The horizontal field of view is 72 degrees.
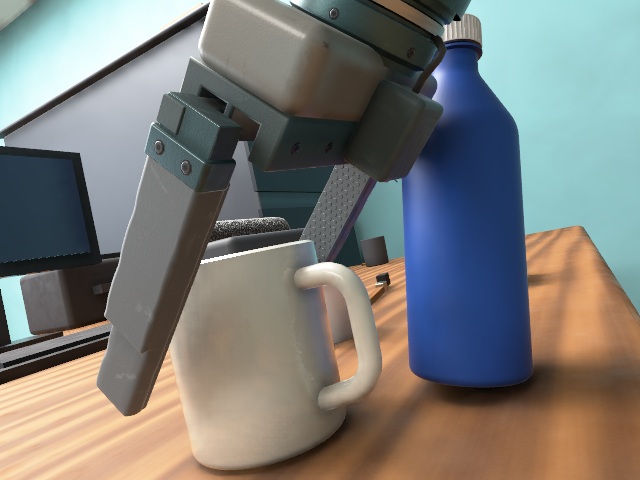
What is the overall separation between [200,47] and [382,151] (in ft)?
0.25

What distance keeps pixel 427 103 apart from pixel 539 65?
6.050 feet

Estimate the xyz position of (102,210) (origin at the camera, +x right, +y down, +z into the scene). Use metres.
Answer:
(-0.920, -0.125, 1.874)

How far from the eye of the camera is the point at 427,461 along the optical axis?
183 millimetres

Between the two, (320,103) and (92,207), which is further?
(92,207)

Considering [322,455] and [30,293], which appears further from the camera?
[30,293]

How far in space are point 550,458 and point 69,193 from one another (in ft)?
5.14

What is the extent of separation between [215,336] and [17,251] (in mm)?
1337

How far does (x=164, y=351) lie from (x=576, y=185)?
6.039 ft

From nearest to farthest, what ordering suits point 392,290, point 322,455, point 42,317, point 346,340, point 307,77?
point 307,77 < point 322,455 < point 346,340 < point 392,290 < point 42,317

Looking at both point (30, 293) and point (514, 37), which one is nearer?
point (30, 293)

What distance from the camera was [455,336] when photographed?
9.05 inches

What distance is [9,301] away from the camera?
3.73 metres

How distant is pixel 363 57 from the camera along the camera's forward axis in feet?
0.50

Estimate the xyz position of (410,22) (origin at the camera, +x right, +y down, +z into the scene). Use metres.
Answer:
(0.033, -0.079, 0.160)

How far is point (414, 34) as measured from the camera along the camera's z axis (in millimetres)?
162

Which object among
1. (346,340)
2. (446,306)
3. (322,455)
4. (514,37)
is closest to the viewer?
(322,455)

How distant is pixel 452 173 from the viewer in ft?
0.77

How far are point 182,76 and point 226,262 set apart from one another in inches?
62.14

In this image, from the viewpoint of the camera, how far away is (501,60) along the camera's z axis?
176.9 cm

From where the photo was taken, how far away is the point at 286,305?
0.699ft

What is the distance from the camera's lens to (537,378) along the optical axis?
0.803ft

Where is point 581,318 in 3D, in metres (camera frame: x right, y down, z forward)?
(0.202, 0.061, 0.342)
